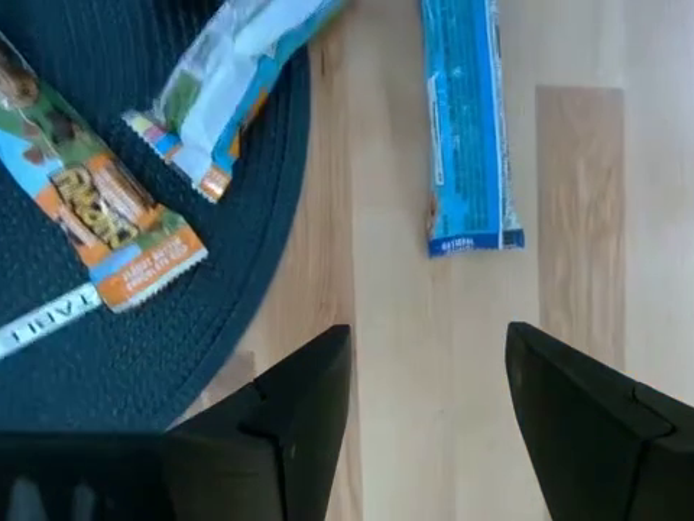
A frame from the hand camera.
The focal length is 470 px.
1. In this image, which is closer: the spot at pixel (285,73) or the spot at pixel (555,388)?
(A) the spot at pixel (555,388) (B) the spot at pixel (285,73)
(A)
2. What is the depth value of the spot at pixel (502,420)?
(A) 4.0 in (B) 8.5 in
(B)
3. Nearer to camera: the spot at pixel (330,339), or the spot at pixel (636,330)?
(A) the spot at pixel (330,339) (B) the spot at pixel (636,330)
(A)
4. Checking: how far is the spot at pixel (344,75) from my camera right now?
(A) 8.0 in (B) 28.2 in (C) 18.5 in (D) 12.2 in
(A)
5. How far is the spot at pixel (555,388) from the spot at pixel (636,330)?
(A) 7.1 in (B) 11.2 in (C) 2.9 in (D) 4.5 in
(A)
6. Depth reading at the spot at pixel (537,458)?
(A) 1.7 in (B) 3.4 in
(B)
